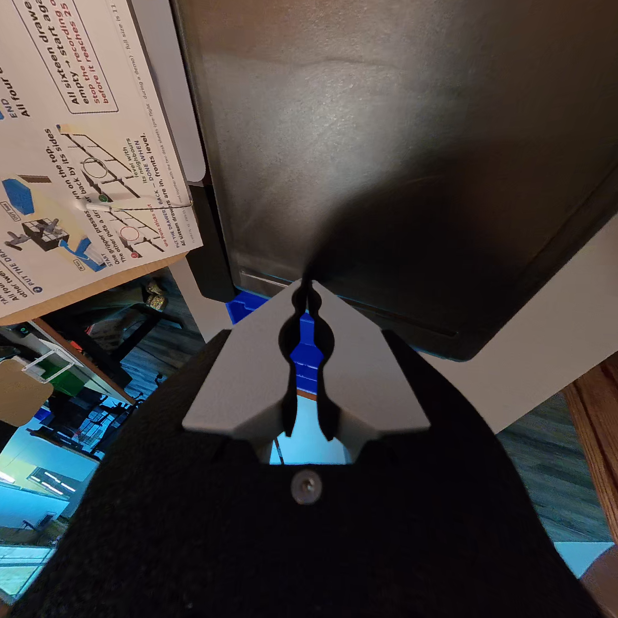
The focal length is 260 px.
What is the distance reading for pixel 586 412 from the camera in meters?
0.740

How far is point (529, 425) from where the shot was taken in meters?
1.658

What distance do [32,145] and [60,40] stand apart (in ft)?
0.249

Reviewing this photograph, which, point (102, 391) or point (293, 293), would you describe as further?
point (102, 391)

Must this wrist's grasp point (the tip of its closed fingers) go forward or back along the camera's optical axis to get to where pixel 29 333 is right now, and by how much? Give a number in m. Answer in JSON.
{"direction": "forward", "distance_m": 1.253}

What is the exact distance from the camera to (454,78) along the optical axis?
0.077 m

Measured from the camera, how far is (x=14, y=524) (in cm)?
459.3

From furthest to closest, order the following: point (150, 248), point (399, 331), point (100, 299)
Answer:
point (100, 299)
point (150, 248)
point (399, 331)

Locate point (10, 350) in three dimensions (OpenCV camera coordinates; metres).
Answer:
(-1.612, 0.223, 1.398)

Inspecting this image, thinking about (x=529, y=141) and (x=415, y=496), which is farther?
(x=529, y=141)

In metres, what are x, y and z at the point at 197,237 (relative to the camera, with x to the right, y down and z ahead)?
(-0.137, -0.088, 0.318)

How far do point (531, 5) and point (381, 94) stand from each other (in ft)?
0.124

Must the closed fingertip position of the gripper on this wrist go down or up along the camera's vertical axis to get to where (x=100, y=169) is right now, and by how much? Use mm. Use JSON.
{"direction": "up", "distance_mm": 111}

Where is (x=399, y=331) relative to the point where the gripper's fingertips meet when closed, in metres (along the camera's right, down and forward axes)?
(0.053, 0.028, -0.002)

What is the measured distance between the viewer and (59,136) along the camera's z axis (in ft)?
0.680

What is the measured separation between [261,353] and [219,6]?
0.372 feet

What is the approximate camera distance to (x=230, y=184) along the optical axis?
128mm

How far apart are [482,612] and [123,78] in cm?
32.7

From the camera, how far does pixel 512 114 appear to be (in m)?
0.077

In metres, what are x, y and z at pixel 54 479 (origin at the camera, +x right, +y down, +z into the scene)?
(-4.632, 3.099, 4.714)

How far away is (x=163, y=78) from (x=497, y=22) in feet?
1.234

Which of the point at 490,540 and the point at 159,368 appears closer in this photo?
the point at 490,540

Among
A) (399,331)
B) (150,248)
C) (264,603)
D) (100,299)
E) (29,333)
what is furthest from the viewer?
(100,299)

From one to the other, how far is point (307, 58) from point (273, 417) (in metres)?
0.113

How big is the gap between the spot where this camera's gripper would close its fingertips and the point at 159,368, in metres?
3.934

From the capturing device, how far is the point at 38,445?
14.316 feet

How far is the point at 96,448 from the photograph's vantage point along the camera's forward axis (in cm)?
325.7
